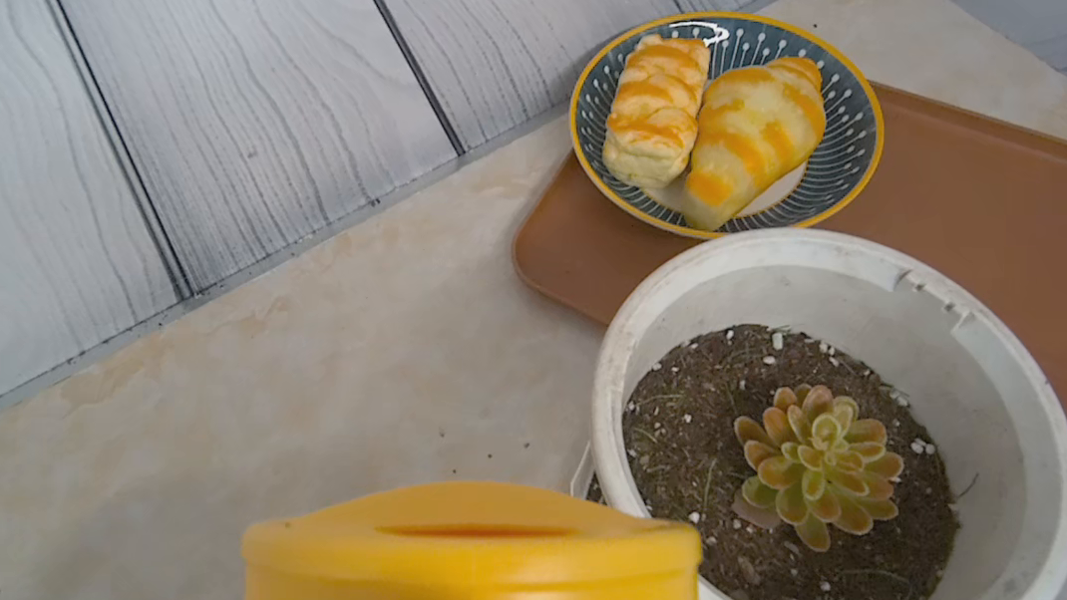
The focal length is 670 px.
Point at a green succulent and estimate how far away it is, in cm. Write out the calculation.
Location: (825, 474)
Endpoints: (752, 466), (901, 469)
Size in pixels = √((901 − 752)² + (469 − 466)²) = 149 px
Physical size ≈ 5.9 cm
Depth = focal length × physical size / size in pixels = 670 × 5.9 / 149 = 26.5 cm
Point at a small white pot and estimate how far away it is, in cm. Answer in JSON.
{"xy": [825, 284], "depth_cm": 28.8}
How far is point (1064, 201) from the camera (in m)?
0.442
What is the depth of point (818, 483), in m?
0.262
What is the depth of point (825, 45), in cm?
47.8
